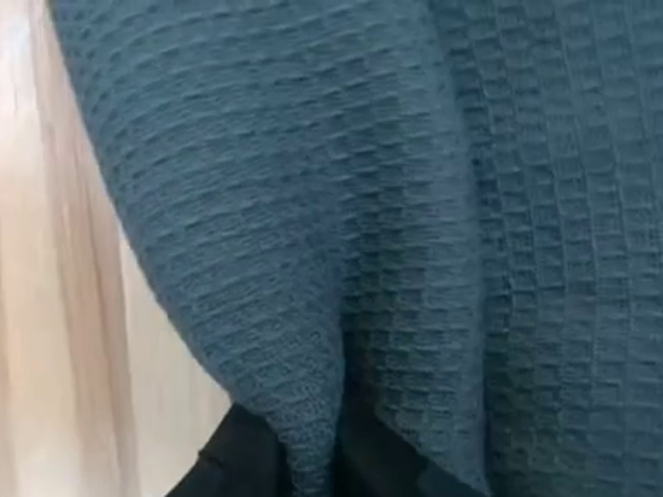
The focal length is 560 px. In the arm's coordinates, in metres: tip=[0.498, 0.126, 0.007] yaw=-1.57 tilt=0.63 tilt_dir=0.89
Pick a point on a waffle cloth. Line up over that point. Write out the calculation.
Waffle cloth: pixel (294, 406)
Going straight down, the gripper lands at: (313, 407)
Offset right in the image: about 0.008 m, ignoring height (the point only appears left of the landing spot because of the viewpoint)
Offset up in the image: about 0.003 m
Image right, in the arm's axes = (cos(yaw), sin(yaw)) = (cos(-1.57), sin(-1.57)) = (0.001, -1.000)
Image up, in the arm's axes = (-sin(yaw), cos(yaw)) = (1.000, 0.001)
Move = offset right * image right + offset up * image up = 0.008 * (0.001, -1.000) + 0.003 * (1.000, 0.001) = (0.003, -0.008) m
Goal = tip + move = (0.498, 0.126) + (0.003, -0.008) = (0.501, 0.118) m
Distance to move = sqrt(0.003^2 + (-0.008)^2) = 0.009 m
Already lined up (within 0.02 m)? 0.009 < 0.02, so yes
